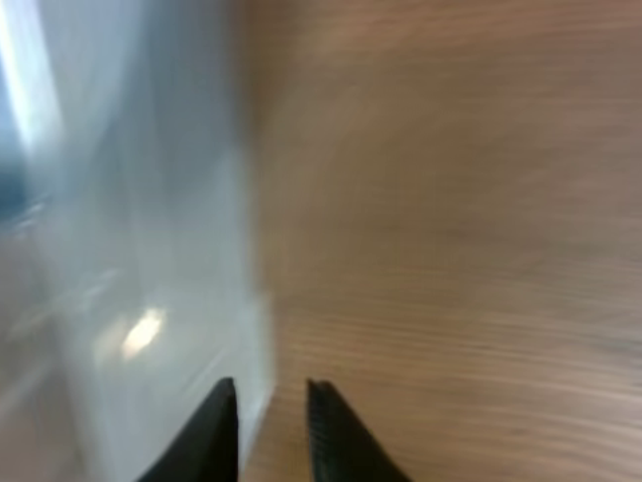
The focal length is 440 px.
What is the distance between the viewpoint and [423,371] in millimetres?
223

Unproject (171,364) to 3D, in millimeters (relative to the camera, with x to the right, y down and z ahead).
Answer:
(-90, 75, 255)

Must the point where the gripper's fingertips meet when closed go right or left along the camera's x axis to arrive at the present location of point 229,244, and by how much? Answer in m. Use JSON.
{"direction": "left", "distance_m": 0.039}

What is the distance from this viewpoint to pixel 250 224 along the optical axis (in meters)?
0.218

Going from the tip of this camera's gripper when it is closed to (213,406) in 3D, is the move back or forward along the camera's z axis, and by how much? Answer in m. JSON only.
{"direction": "back", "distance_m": 0.020}

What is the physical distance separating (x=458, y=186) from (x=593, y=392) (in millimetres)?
114

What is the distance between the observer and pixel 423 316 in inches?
8.43

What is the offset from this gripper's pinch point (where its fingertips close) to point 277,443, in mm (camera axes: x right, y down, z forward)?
(-18, 85, 161)

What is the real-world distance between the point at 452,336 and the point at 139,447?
0.218 metres

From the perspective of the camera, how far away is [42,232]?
0.812 ft

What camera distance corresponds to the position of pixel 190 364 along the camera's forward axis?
25.2 cm

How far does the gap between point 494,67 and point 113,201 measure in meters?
0.196

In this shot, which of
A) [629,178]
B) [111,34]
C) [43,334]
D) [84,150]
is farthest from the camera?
[43,334]

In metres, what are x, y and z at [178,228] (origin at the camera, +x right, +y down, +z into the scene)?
(-0.076, -0.007, 0.226)

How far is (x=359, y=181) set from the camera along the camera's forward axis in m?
0.202

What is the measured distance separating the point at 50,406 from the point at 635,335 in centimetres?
34.8

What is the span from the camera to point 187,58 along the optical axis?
0.652ft

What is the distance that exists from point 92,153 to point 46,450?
0.234 m

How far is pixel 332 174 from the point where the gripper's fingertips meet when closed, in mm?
128

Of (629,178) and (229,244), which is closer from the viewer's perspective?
(629,178)

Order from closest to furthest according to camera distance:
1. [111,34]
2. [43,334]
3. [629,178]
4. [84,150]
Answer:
[629,178] < [111,34] < [84,150] < [43,334]

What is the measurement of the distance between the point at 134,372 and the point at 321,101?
0.653 feet

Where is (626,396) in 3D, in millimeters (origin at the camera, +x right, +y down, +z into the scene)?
(136, 70, 206)

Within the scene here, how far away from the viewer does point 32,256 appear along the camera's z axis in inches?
10.01

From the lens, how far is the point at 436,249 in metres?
0.204
